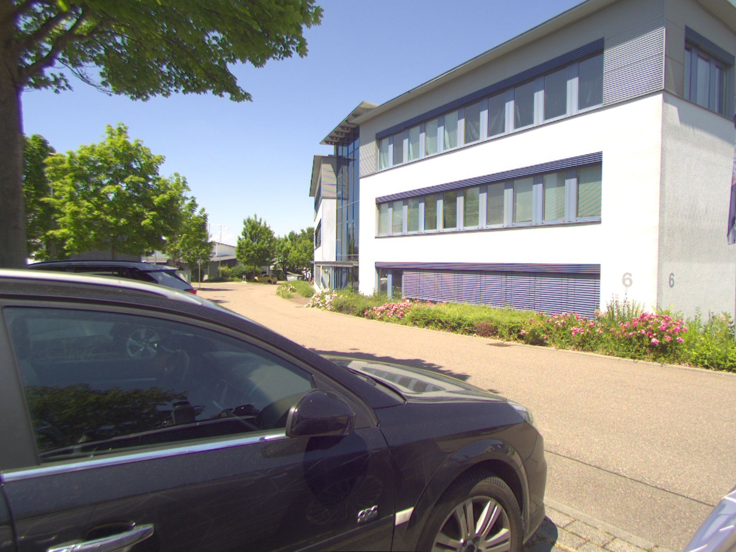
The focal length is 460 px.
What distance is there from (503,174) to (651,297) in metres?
6.47

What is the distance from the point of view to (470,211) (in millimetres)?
18174

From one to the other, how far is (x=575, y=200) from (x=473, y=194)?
454 cm

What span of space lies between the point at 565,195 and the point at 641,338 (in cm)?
677

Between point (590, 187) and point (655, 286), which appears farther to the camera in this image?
point (590, 187)

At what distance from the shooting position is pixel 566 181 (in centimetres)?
1460

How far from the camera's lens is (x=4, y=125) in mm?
4268

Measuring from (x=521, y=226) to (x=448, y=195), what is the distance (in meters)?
6.13

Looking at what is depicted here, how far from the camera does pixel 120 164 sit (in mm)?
22571

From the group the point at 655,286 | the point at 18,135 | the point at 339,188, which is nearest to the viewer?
the point at 18,135

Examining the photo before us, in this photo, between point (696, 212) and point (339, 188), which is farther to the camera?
point (339, 188)

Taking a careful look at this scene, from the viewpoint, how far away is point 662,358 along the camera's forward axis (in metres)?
8.58

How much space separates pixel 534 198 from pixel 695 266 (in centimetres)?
504

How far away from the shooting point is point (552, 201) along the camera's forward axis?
1499cm

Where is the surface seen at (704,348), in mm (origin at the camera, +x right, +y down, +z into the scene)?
(6053, 1253, 8148)

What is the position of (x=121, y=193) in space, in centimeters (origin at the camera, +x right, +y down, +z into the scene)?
(-1174, -379, 2184)

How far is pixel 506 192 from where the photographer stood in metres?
16.5

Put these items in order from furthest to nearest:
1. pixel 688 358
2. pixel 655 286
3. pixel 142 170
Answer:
pixel 142 170 → pixel 655 286 → pixel 688 358

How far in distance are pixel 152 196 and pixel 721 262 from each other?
77.5 feet

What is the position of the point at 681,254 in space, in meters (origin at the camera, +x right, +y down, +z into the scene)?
(8.66, -0.57, 12.53)

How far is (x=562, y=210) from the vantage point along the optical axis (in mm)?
14703

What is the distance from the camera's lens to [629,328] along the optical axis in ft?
30.1

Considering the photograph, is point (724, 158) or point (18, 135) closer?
point (18, 135)
